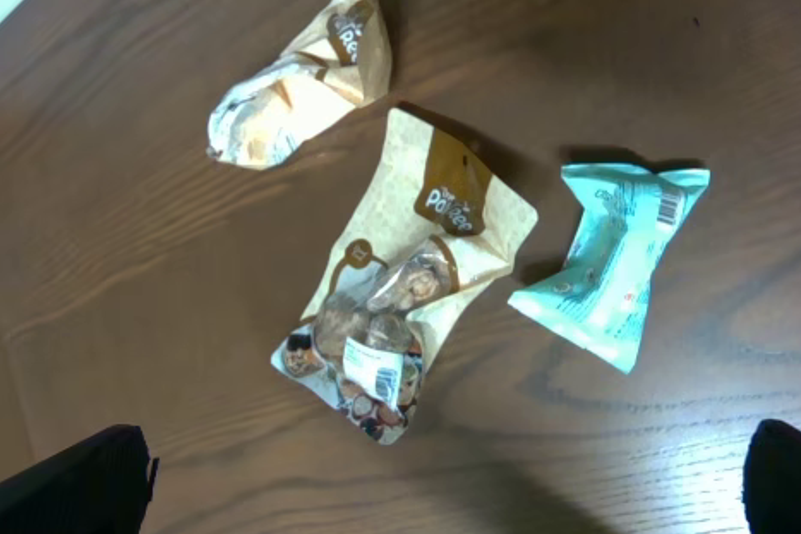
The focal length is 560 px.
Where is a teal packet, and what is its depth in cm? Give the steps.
Position in the image: (589, 303)
Edge pixels: (568, 339), (639, 166)
Apparent size = sqrt((639 - 568)**2 + (339 - 166)**2) = 187 px
True size ~ 11.3 cm
Distance = focal length * true size / apparent size = 560 * 11.3 / 187 = 33.8 cm
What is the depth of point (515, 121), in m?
0.388
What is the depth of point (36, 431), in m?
0.630
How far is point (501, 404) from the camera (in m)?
0.397
